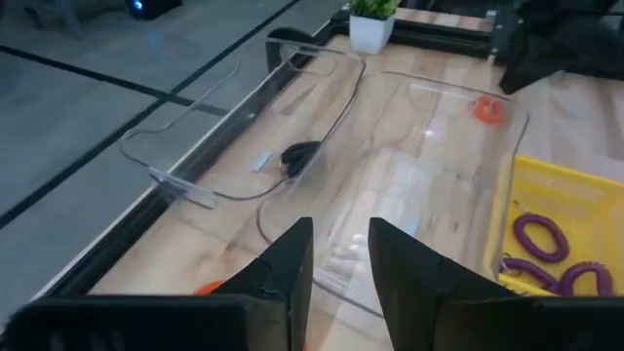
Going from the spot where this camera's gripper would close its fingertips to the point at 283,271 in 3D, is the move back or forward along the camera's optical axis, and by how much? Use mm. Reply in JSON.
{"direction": "back", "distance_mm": 42}

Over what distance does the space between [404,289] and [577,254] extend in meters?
0.331

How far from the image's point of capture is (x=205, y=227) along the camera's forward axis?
351 mm

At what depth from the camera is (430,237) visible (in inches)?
13.08

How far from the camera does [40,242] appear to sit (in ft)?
4.446

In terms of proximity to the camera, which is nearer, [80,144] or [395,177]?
[395,177]

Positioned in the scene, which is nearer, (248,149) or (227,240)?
(227,240)

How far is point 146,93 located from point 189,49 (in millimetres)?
681

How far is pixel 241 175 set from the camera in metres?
0.402

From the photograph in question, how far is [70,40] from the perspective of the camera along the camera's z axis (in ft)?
9.237

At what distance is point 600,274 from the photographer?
0.897ft

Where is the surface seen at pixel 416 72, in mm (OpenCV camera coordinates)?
(181, -187, 555)

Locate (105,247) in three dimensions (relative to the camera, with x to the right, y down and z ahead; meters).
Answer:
(-0.220, 0.072, 0.329)

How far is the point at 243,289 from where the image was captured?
2.37 inches

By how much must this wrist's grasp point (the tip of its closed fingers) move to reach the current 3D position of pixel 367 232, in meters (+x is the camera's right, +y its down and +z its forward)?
(0.047, 0.039, 0.229)

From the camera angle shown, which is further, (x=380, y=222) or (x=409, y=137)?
(x=409, y=137)

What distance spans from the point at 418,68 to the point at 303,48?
21.9cm

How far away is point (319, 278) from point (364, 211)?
9.5 centimetres

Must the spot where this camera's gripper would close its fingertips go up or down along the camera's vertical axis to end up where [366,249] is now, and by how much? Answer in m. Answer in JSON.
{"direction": "down", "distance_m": 0.054}

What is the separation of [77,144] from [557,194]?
2207mm

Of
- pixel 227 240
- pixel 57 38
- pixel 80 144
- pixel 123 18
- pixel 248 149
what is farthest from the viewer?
pixel 123 18

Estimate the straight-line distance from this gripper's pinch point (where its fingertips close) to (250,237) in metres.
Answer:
0.248

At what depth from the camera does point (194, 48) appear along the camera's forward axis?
2.627 meters

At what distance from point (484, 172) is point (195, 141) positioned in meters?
0.378

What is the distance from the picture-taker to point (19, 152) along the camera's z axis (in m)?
1.771

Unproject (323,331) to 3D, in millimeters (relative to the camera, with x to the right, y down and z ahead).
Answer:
(8, 132, 273)

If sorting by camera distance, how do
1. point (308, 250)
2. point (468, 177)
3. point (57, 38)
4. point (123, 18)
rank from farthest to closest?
point (123, 18)
point (57, 38)
point (468, 177)
point (308, 250)
